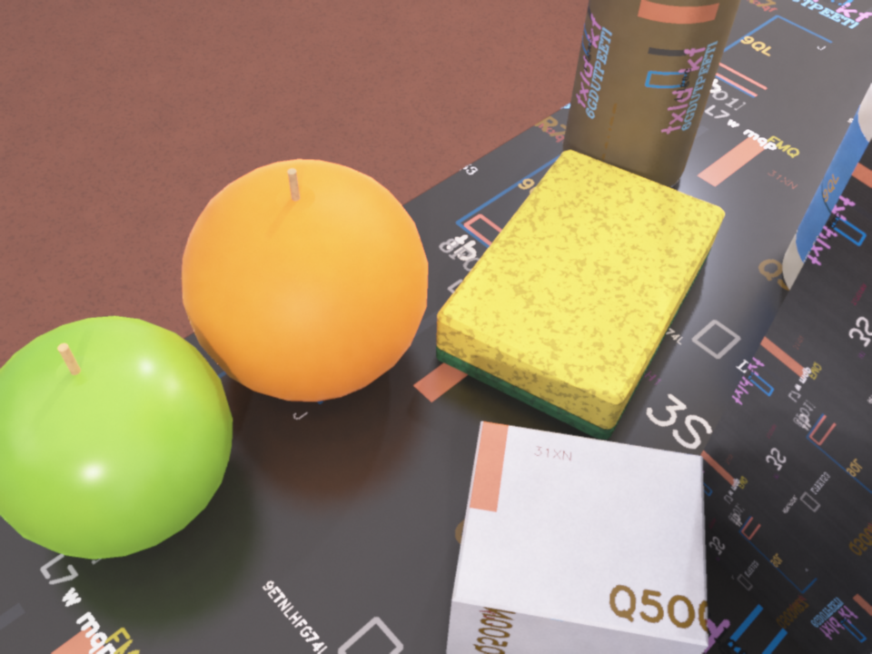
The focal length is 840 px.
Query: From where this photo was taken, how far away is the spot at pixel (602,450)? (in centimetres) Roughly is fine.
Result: 23
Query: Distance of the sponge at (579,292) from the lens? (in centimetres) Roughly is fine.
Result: 29
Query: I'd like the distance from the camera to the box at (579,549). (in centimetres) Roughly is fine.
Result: 21
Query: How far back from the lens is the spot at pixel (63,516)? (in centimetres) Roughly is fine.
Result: 21
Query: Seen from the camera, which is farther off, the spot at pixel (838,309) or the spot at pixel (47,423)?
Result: spot at pixel (47,423)
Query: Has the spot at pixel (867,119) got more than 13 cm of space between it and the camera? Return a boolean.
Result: true
